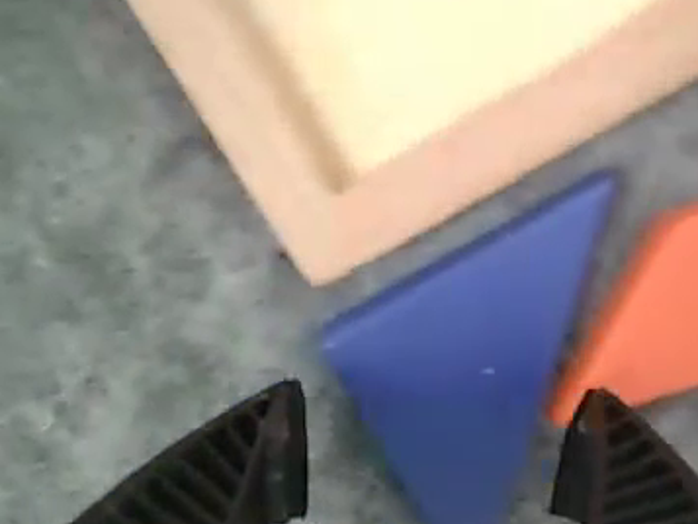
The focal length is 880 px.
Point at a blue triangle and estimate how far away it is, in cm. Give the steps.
Pixel: (481, 370)
Opposite edges: (350, 309), (552, 382)
Span in pixels = √((552 - 350)² + (382 - 309)²) = 215 px
Actual span ≈ 3.2 cm
Distance = focal length · actual span / span in pixels = 880 · 3.2 / 215 = 13.1 cm
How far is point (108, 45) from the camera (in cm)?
12.1
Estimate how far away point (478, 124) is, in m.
0.119
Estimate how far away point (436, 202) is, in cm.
12.0
